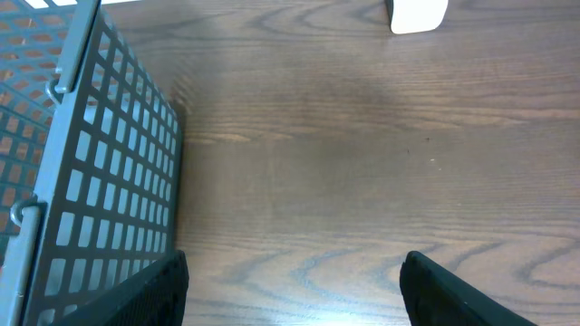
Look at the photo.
Operator: Compare the depth of point (x=40, y=109) and point (x=84, y=105). Which is farther?
Robot: Point (x=40, y=109)
Operator: Compare the depth of point (x=166, y=264) and point (x=317, y=236). Which is farther?
Robot: Point (x=317, y=236)
Operator: Compare the depth of point (x=198, y=81) and point (x=279, y=309). Which is farther?
Robot: Point (x=198, y=81)
Operator: For this image, determine the depth of point (x=73, y=308).
Robot: Roughly 0.229 m
Operator: how far apart point (x=40, y=109) and point (x=166, y=264)
Robot: Roughly 0.524 m
